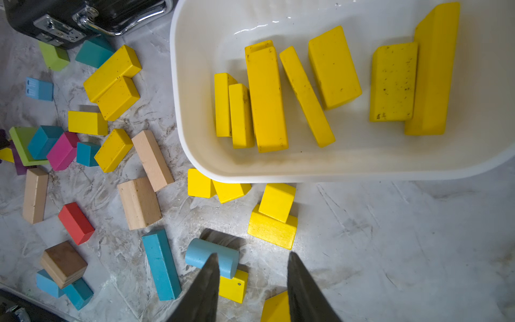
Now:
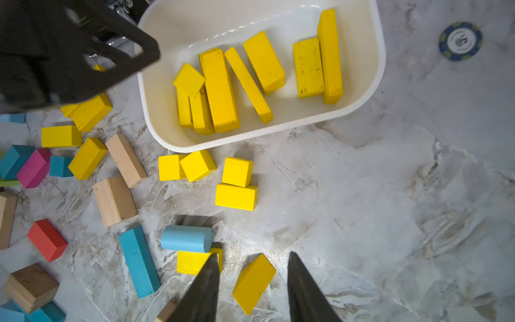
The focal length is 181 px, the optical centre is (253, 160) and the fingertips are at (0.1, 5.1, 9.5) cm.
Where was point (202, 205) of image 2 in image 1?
[230, 223]
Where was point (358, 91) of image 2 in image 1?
[465, 140]
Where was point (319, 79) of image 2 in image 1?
[407, 103]
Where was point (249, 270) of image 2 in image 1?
[279, 304]
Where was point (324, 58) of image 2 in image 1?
[424, 75]
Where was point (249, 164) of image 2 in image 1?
[292, 196]
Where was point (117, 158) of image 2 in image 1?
[143, 158]
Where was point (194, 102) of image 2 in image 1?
[234, 112]
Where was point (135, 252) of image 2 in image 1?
[158, 257]
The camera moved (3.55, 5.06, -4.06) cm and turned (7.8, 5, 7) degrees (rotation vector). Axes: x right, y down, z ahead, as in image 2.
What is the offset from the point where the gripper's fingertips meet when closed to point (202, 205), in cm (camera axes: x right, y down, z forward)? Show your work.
Match in image 1: (230, 223)
Lens distortion: small
With the camera's turn undone = (230, 223) rotated by (-7.8, -5, -7) degrees = (222, 257)
Disparity in y = 257 - 205 = 52 px
Pixels from centre = 257 - 160 = 97 px
Depth = (focal length · move down - pixels from centre · move ahead) / disparity = (181 · 5.06 - 97 · (-4.06)) / 52 = (915.86 - (-393.82)) / 52 = 1309.68 / 52 = 25.2 cm
Right of the camera ≈ -7.1 cm
Down from the camera ≈ 5.9 cm
Offset = (right, down, depth) - fingertips = (-7.1, 5.9, 25.2) - (0.1, 5.1, 9.5) = (-7.2, 0.8, 15.7) cm
Between the fingers? no
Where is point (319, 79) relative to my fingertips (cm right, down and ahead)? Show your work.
Match in image 1: (407, 103)
Lens distortion: small
With the camera's turn undone = (407, 103) rotated by (-7.8, -5, -7) degrees = (371, 116)
Disparity in x = 371 - 319 = 52 px
Pixels from centre = 371 - 253 = 118 px
Depth = (focal length · move right - pixels from centre · move ahead) / disparity = (181 · 3.55 - 118 · (-4.06)) / 52 = (642.55 - (-479.08)) / 52 = 1121.63 / 52 = 21.6 cm
Right of the camera ≈ 7.9 cm
Down from the camera ≈ -9.0 cm
Offset = (right, down, depth) - fingertips = (7.9, -9.0, 21.6) - (0.1, 5.1, 9.5) = (7.8, -14.1, 12.1) cm
Between the fingers? no
